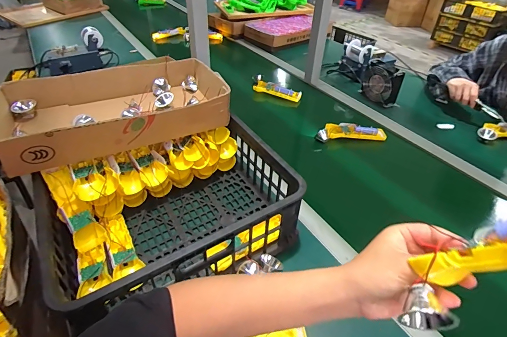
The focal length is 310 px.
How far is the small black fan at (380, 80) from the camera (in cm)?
103.4
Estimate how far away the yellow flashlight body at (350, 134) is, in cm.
89.1
